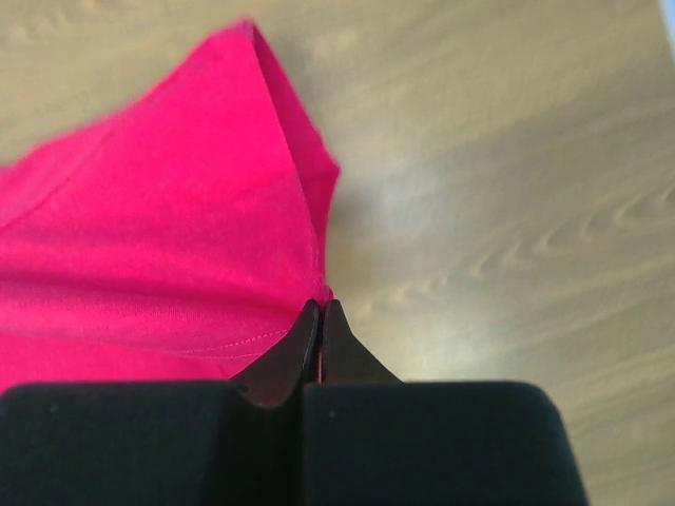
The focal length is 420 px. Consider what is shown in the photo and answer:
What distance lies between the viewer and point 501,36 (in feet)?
0.824

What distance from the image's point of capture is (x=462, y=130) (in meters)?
0.256

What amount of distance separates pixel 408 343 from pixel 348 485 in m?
0.244

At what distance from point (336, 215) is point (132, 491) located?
9.28 inches

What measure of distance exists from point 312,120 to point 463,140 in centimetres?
9.4

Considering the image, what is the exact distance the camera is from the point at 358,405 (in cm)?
3.4

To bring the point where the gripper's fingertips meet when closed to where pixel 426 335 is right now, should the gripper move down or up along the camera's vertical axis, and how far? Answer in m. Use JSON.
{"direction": "down", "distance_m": 0.032}

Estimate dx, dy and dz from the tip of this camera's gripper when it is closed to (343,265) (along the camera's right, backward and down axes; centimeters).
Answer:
(0.7, -11.4, -1.4)

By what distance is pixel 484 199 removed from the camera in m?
0.259

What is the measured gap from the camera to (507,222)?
260mm

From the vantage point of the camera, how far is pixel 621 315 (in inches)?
10.35

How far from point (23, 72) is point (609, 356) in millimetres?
410

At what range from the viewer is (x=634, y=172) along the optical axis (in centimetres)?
25.6

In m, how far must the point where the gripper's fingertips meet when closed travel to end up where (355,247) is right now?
0.117

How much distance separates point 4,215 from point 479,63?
11.77 inches

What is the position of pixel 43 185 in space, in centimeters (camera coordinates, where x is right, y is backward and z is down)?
(-17.8, -24.8, -4.3)

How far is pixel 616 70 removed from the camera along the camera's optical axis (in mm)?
252

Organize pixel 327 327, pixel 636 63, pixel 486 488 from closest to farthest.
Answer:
1. pixel 486 488
2. pixel 327 327
3. pixel 636 63

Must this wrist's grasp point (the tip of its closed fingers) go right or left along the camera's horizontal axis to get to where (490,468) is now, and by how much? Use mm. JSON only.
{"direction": "right", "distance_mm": 16}

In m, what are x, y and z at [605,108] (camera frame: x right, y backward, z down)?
(0.164, -0.253, -0.091)

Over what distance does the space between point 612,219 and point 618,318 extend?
0.063 meters

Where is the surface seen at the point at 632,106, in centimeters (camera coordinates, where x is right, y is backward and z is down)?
(18.0, -25.3, -9.2)

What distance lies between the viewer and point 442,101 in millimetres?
255

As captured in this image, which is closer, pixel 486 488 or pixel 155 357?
pixel 486 488

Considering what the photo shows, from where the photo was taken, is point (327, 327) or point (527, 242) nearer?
point (327, 327)

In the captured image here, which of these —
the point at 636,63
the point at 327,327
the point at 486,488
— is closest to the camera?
the point at 486,488
